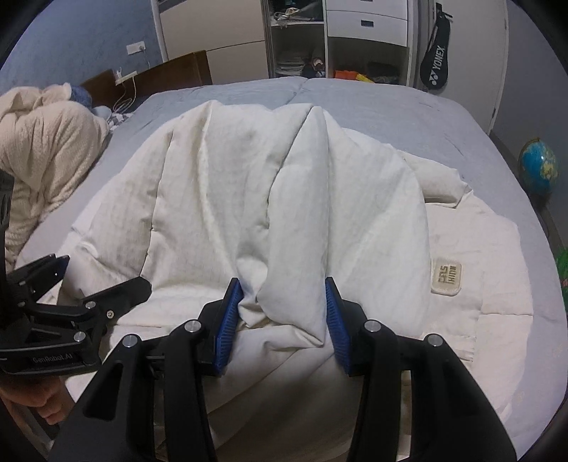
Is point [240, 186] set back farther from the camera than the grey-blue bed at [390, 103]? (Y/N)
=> N
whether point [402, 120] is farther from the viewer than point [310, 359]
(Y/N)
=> Y
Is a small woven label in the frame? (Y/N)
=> Y
